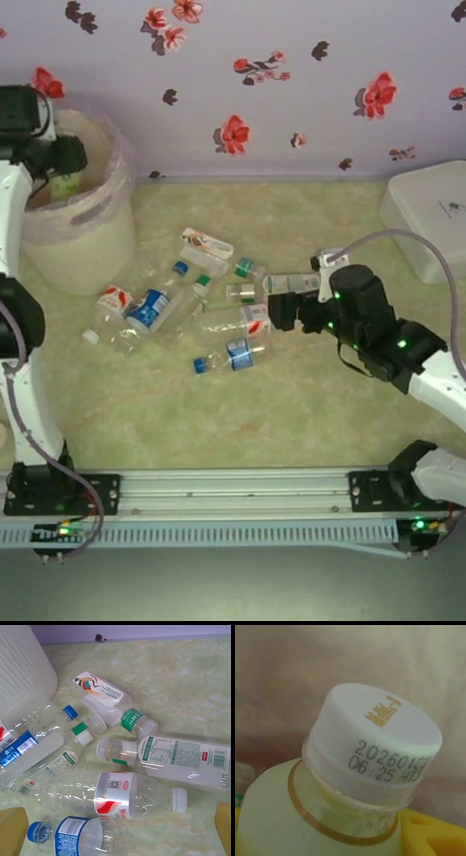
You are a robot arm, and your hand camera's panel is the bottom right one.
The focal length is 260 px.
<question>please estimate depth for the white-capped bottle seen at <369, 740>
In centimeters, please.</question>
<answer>6.1 centimeters.</answer>
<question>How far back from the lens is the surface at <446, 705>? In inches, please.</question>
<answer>5.0 inches.</answer>
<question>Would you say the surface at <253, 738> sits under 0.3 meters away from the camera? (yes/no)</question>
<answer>Yes.</answer>
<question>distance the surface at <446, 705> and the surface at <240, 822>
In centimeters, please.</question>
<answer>10.4 centimeters.</answer>
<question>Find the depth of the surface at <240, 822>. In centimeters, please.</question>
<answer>7.3 centimeters.</answer>
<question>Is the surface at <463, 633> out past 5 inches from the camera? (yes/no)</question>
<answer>No.</answer>
